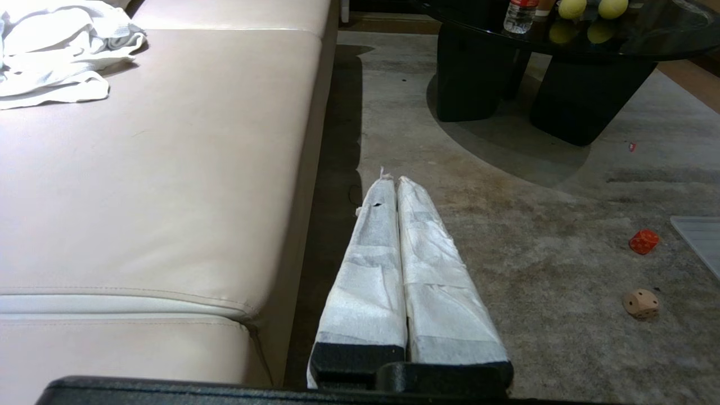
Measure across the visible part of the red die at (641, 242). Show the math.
Physical size ≈ 6.9 cm
Endpoints: (634, 251), (653, 231)
Apparent size = √((653 − 634)² + (251 − 231)²) = 28 px
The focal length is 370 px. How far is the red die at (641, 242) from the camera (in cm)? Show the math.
Distance from the camera = focal length × physical size ÷ apparent size = 370 × 6.9 ÷ 28 = 91.2 cm
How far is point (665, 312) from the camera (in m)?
0.86
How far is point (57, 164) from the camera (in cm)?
48.8
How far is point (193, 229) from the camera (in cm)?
42.2
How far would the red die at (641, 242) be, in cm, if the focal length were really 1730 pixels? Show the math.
Distance from the camera = focal length × physical size ÷ apparent size = 1730 × 6.9 ÷ 28 = 426.3 cm
